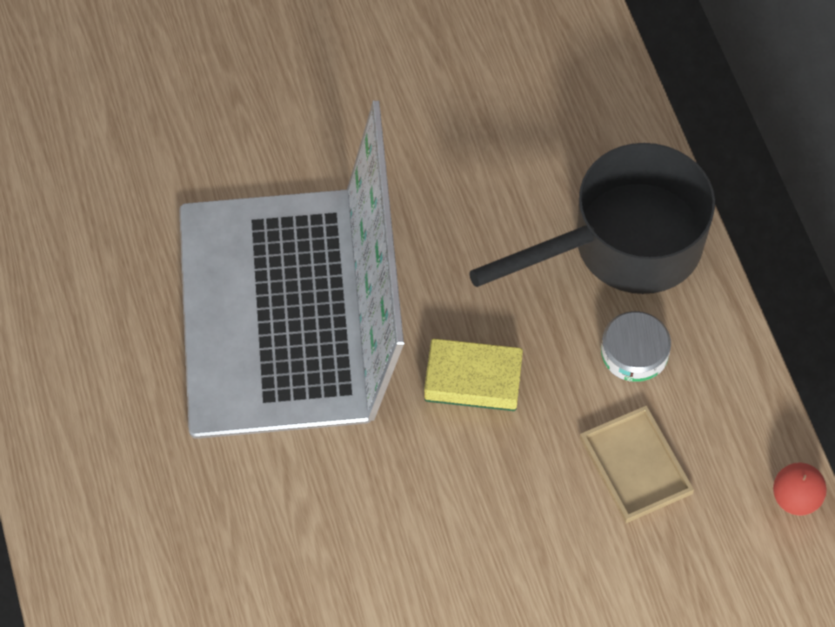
Give me the depth of the spot at pixel <625, 263>. (in feet) Digits only.
7.9

Give me the depth of the sponge seen at <473, 374>. (in feet) Digits only.
7.9

Give me the depth of the laptop seen at <291, 304>. (in feet) Digits only.
8.1

Give me the depth of the spot at pixel <193, 230>. (in feet) Digits only.
8.3

